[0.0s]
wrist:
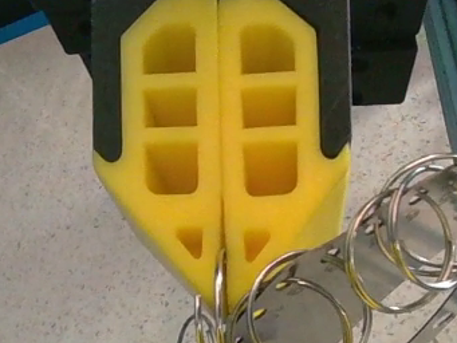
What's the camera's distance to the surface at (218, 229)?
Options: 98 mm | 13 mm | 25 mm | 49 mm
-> 98 mm
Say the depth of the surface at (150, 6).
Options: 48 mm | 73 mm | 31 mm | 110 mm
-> 110 mm
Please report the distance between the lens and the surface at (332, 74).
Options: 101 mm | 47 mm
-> 101 mm
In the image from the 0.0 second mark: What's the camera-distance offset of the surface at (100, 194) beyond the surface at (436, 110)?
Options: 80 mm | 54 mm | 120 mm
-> 120 mm
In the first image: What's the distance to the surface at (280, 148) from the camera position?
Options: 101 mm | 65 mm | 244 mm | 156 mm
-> 101 mm
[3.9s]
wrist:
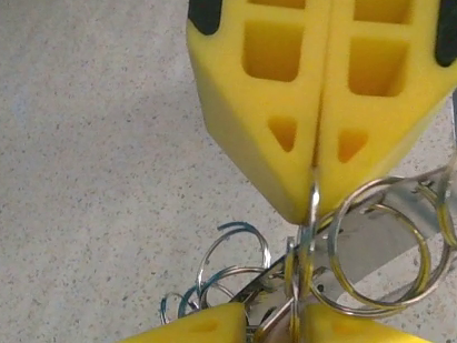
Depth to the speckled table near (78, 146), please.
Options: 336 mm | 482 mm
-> 482 mm
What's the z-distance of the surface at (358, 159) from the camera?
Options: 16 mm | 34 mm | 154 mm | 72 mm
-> 72 mm
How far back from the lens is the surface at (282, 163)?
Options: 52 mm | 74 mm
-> 74 mm
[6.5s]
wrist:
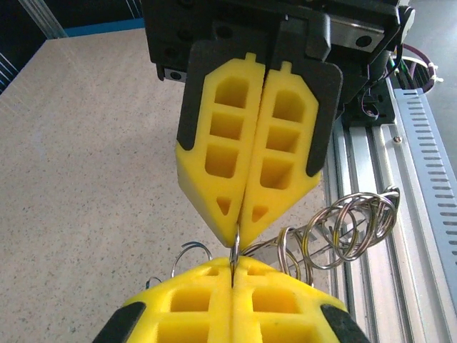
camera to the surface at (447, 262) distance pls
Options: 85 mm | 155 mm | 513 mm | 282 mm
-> 282 mm
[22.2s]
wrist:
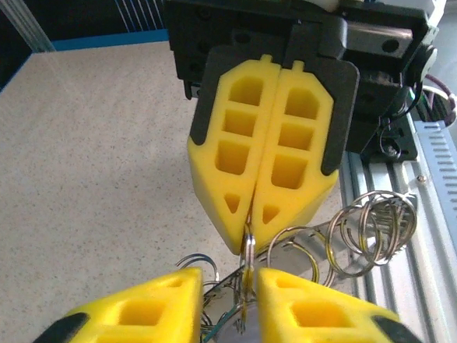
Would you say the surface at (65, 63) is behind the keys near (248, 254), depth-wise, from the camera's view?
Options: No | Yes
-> Yes
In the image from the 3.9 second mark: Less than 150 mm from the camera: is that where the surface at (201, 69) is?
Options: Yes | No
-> Yes
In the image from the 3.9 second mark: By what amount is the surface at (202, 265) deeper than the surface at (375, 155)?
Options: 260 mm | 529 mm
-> 260 mm
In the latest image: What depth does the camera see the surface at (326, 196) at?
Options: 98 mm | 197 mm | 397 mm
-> 98 mm
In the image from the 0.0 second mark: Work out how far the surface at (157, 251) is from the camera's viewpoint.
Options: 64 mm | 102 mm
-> 102 mm
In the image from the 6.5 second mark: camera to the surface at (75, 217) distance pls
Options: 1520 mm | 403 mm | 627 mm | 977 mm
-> 403 mm
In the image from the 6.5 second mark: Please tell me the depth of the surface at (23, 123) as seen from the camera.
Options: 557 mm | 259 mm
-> 557 mm
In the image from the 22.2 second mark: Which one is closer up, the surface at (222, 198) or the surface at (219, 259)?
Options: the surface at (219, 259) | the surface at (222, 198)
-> the surface at (222, 198)
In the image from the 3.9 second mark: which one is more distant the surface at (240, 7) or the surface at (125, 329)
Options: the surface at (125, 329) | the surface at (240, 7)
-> the surface at (125, 329)
